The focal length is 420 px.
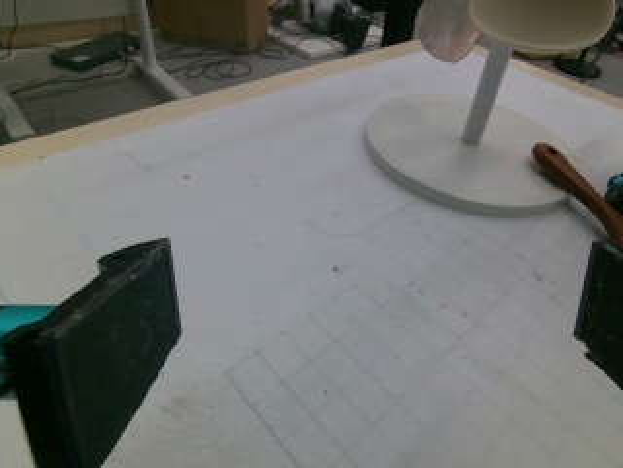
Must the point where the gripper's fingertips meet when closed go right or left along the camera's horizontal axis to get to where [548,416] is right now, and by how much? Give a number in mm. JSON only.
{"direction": "right", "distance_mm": 110}

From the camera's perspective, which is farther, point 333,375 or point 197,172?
point 197,172

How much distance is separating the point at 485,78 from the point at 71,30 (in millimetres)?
2390

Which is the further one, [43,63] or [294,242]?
[43,63]

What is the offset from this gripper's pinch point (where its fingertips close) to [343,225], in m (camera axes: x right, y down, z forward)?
(0.009, -0.014, 0.210)

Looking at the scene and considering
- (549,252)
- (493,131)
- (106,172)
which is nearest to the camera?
(549,252)

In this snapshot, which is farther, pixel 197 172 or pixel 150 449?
pixel 197 172

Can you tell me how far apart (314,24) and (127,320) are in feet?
8.683

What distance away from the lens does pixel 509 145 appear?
1.335 feet

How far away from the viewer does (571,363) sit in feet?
0.793

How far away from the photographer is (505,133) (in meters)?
0.424

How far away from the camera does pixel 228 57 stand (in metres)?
2.188

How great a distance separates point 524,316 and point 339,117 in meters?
0.277

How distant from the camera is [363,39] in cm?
231.5

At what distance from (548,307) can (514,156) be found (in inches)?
6.84

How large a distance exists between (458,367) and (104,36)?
243.8 centimetres

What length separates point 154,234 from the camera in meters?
0.305

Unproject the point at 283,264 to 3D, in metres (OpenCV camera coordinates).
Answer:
(-0.019, 0.021, 0.290)

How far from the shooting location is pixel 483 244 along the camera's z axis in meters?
0.315

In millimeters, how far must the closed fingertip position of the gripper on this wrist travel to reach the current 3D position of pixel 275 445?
134

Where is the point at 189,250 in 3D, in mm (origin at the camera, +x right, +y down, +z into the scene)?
(-83, 11, 295)

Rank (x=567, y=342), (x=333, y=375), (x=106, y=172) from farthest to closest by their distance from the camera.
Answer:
(x=106, y=172) → (x=567, y=342) → (x=333, y=375)

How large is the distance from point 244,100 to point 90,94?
162.2 cm

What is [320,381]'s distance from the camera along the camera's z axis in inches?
8.97

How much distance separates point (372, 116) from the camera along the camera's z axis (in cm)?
43.1

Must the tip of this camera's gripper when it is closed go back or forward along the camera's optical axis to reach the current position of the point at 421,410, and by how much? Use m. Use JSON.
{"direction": "forward", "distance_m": 0.105}

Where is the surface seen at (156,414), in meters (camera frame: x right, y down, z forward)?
(-0.076, 0.088, 0.211)
